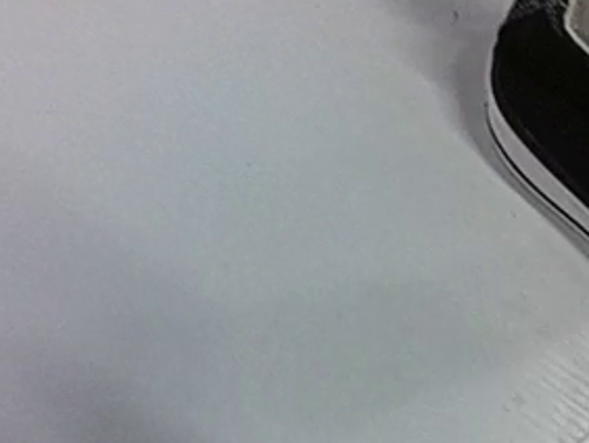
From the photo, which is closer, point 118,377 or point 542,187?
point 542,187

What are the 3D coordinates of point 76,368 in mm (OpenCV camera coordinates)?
(-82, 53, 252)

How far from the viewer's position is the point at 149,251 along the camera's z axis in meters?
0.26

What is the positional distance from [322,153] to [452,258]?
0.06 m

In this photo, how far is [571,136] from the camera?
20.6 centimetres

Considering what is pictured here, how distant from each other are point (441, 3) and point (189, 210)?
0.12 metres

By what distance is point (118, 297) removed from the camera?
0.26 m

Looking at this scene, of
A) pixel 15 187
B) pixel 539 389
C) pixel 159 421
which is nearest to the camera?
pixel 539 389

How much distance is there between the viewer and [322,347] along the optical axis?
23.7 cm

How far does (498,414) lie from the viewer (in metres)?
0.22

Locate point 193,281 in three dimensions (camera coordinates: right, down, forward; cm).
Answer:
(-3.6, 2.1, 25.2)

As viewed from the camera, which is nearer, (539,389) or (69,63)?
(539,389)

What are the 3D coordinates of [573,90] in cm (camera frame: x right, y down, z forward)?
(8.3, -4.1, 20.1)

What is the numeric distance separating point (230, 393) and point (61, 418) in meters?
0.07

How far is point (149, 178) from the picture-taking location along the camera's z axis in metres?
0.27

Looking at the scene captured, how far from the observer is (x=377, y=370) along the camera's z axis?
0.762 feet

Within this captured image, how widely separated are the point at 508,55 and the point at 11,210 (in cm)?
19.7

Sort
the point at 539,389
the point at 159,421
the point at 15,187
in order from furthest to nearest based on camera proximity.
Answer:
1. the point at 15,187
2. the point at 159,421
3. the point at 539,389

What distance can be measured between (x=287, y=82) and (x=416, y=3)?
0.192ft

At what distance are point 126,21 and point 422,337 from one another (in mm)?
175

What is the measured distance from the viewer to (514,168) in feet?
0.76

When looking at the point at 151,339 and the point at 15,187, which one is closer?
the point at 151,339

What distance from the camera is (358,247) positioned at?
0.799 feet
